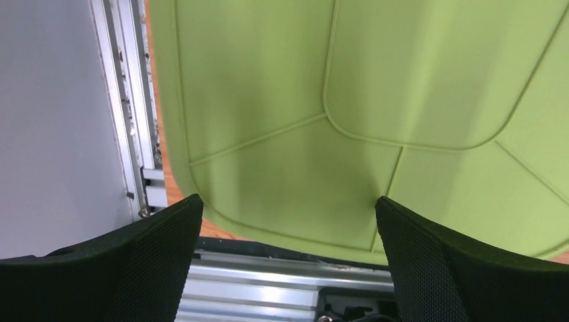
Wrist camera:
**Question:** Estimate the distance between the camera and the point at x=208, y=90.
**Answer:** ~12.9 centimeters

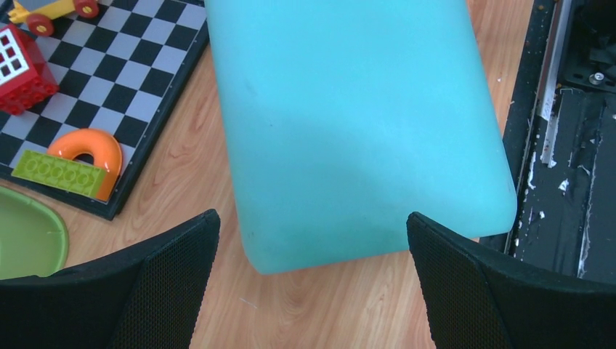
**Question:** Estimate the distance between the camera and the point at x=565, y=166.
**Answer:** ~35.1 centimeters

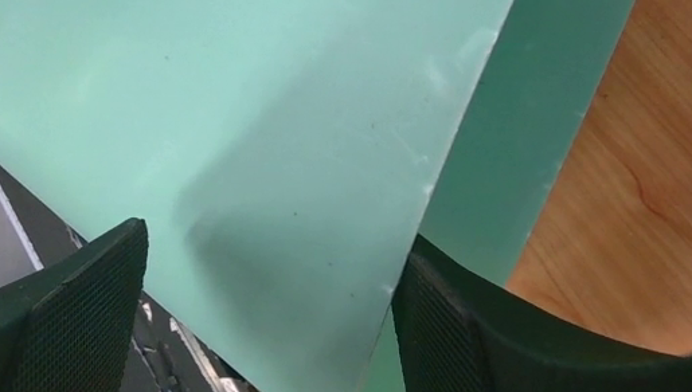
**Question:** Estimate the distance between the camera and the point at x=169, y=50.
**Answer:** ~14.5 centimeters

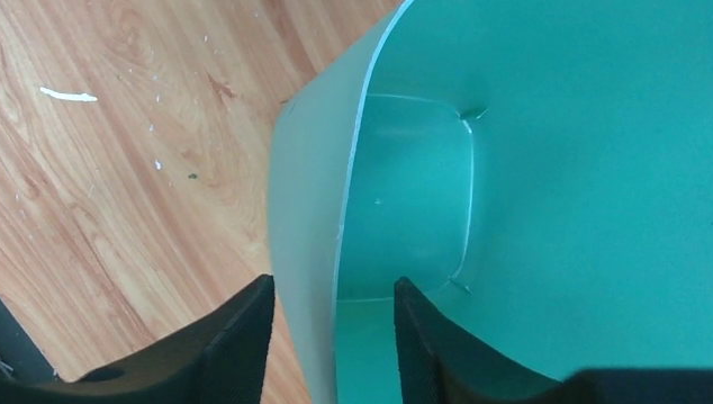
**Question:** Estimate the distance between the camera and the point at x=142, y=44.
**Answer:** ~33.5 centimeters

